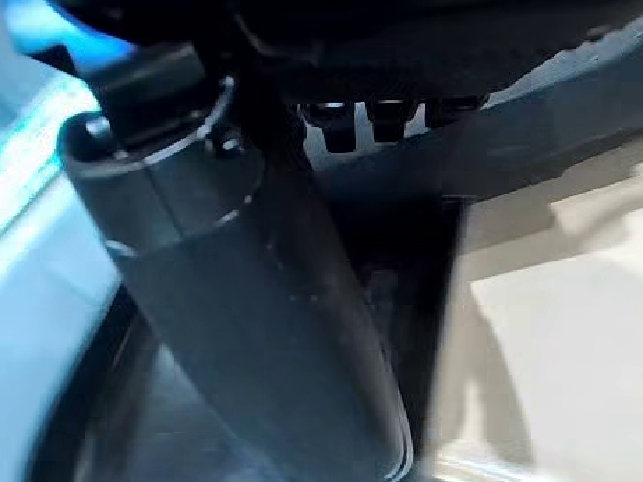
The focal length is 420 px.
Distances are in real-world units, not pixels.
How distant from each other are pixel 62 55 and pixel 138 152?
0.55 inches

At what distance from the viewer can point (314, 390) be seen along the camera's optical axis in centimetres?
7.0

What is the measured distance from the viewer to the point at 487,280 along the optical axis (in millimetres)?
185

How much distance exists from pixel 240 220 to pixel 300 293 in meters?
0.014

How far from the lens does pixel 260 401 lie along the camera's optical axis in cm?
7.0

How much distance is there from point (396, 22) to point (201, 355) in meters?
0.053

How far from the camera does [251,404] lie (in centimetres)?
7.0

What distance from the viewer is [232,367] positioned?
0.215 ft

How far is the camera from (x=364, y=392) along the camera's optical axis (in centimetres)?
7.5

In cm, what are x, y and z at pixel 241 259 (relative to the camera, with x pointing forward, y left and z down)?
(5.6, 1.0, 0.2)

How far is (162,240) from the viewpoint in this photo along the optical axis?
54 millimetres

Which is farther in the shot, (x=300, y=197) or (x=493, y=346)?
(x=493, y=346)

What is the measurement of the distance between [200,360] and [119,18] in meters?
0.046

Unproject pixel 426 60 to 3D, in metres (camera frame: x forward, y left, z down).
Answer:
(0.061, -0.015, -0.026)

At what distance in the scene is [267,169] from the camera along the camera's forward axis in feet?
0.179

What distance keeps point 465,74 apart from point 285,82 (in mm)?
28

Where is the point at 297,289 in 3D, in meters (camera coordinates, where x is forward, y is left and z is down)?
(0.061, 0.003, 0.007)

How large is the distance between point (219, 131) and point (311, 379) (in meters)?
0.041

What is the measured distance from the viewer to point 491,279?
0.607 ft

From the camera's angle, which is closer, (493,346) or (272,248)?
(272,248)

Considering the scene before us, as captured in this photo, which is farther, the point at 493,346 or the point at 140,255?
the point at 493,346
